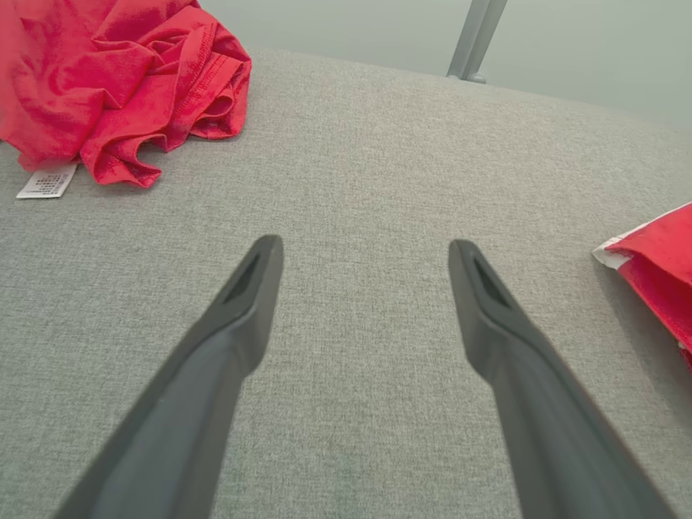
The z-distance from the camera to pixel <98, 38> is 26.7 cm.
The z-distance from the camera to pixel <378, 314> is 22.3 cm.
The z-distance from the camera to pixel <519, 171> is 32.1 cm.
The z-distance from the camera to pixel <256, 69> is 36.6 cm.
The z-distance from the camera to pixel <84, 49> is 26.7 cm.
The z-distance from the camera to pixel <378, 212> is 26.6 cm.
